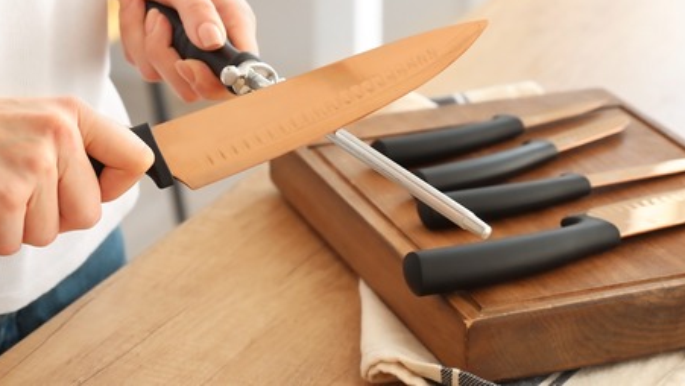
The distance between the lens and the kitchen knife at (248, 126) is 109 cm.
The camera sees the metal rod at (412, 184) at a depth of 109 cm.
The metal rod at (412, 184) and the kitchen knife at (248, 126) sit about 9 cm from each other.
